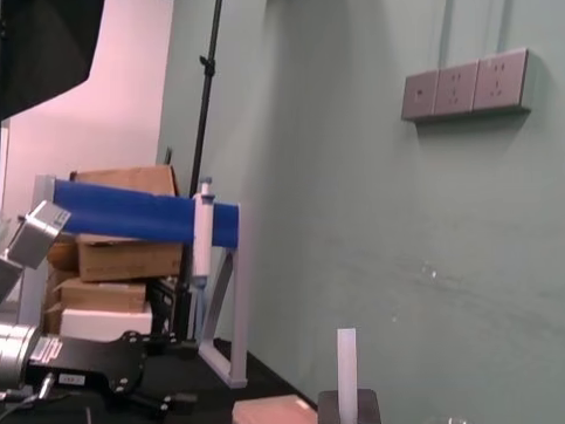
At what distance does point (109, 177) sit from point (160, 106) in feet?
3.298

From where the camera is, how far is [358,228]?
104.3 centimetres

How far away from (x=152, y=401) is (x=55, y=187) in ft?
1.079

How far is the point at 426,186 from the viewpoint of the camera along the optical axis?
87.8 centimetres

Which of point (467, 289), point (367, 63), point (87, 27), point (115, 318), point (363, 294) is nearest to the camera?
point (467, 289)

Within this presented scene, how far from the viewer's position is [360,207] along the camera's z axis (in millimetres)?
1044

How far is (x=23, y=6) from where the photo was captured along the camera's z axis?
120.1cm

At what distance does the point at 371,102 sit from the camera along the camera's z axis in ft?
3.456

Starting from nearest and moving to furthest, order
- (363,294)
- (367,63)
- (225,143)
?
(363,294) → (367,63) → (225,143)

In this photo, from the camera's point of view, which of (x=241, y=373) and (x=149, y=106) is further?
(x=149, y=106)

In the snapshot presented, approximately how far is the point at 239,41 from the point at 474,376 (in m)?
1.468

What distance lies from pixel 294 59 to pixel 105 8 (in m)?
1.662

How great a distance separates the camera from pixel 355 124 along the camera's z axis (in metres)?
1.098

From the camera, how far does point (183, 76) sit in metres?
2.449

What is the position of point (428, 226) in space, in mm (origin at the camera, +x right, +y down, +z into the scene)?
(279, 28, 859)

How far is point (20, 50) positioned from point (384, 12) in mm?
889

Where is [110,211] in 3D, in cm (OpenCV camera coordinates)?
(-22.9, 0.0, 63.6)

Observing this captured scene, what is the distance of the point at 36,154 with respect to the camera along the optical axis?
8.185ft

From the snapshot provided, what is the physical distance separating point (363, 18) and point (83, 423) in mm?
1011

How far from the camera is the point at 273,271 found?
1.362 m

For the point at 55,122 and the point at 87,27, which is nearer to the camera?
the point at 87,27

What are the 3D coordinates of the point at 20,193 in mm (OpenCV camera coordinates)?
(-1341, -89, 2473)

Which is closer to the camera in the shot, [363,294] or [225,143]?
[363,294]
